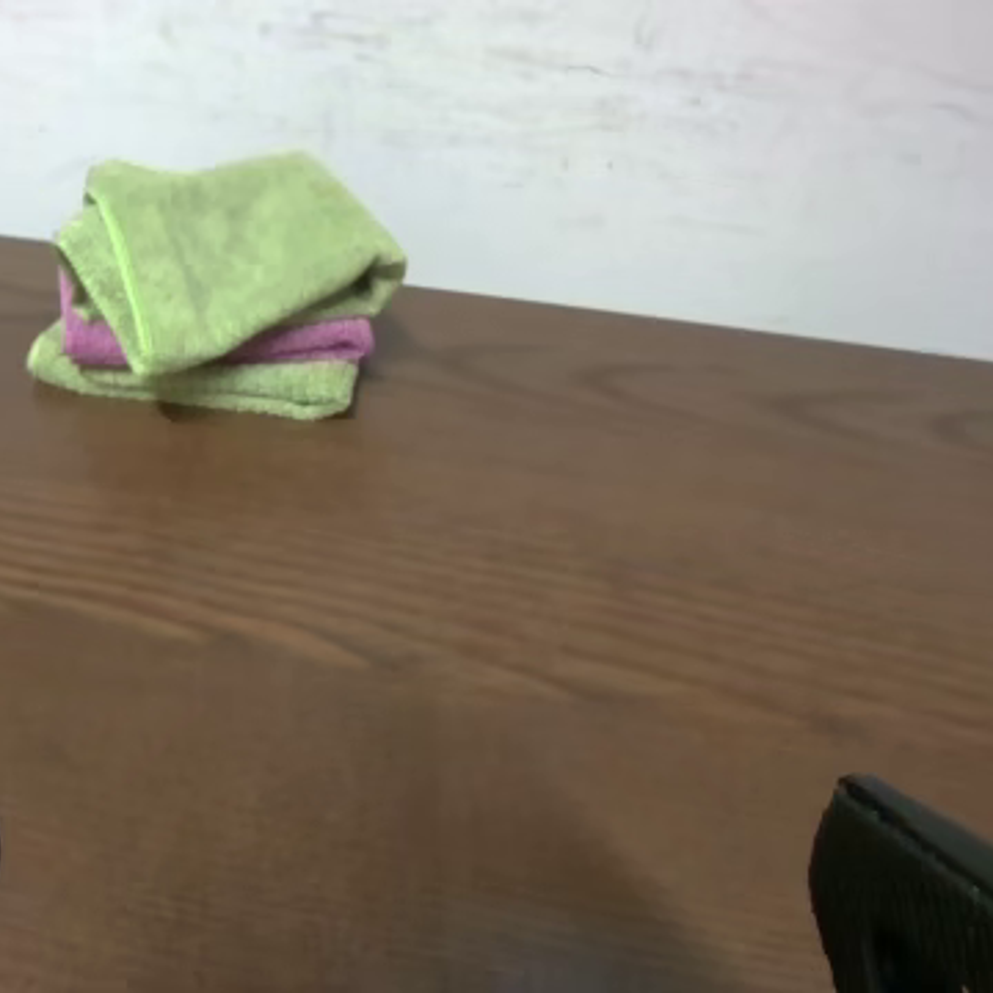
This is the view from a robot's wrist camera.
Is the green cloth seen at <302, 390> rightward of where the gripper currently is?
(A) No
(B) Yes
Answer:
A
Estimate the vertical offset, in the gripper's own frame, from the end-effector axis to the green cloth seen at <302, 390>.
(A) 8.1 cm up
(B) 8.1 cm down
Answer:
B
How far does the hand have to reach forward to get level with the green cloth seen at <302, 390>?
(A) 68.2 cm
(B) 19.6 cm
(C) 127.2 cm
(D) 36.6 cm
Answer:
D
